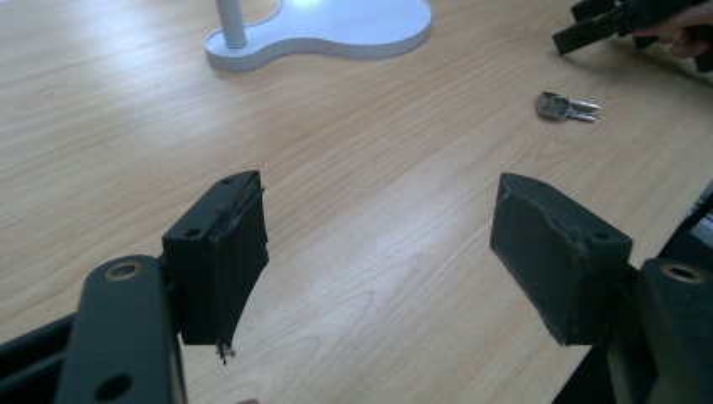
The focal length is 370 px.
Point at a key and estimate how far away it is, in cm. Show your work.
Pixel: (564, 108)
Endpoints: (535, 102), (593, 116)
Span in pixels = √((593 - 535)² + (116 - 102)²) = 60 px
Real span ≈ 5.3 cm
Distance = focal length × real span / span in pixels = 370 × 5.3 / 60 = 32.7 cm
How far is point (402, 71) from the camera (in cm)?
35.2
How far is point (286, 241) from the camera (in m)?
0.228
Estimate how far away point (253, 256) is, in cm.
9.7
